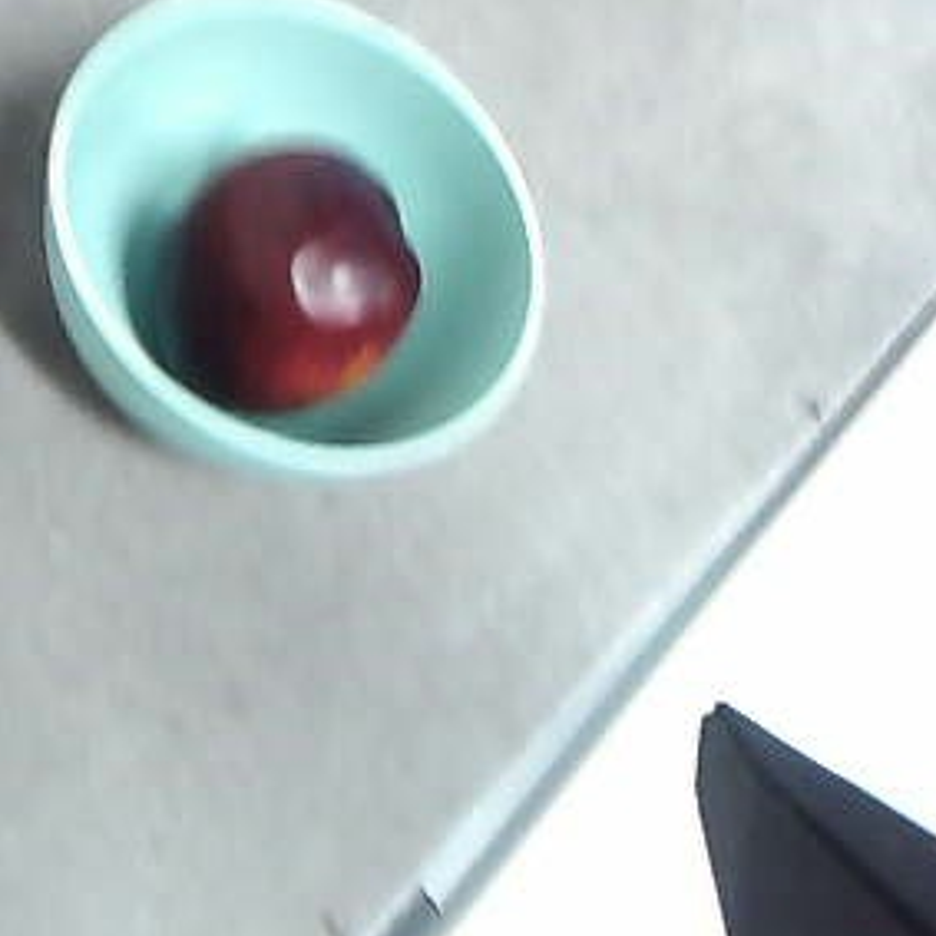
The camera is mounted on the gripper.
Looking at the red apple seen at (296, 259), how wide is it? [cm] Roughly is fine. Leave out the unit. 6
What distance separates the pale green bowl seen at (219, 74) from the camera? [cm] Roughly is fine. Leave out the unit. 37
